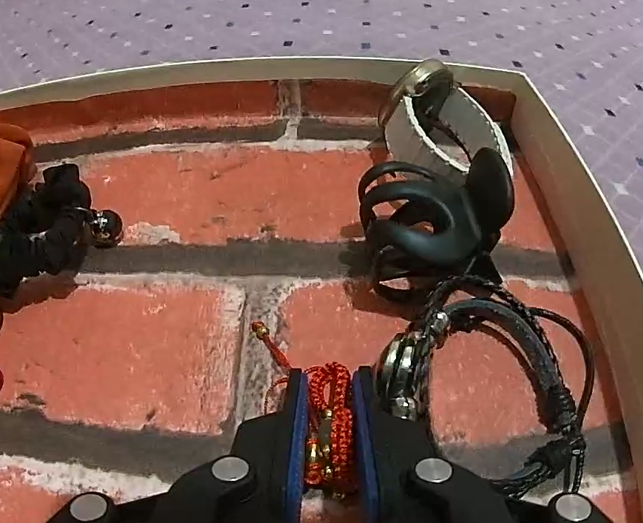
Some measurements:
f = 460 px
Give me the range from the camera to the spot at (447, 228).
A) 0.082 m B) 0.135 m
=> B) 0.135 m
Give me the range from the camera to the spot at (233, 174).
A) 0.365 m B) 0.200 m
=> B) 0.200 m
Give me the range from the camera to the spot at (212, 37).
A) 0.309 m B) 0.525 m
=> A) 0.309 m
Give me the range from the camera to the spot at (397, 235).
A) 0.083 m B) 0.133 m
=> B) 0.133 m
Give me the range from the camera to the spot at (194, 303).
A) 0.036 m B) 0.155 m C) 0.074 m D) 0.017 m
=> B) 0.155 m
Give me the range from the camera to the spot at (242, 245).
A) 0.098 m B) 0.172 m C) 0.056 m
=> B) 0.172 m
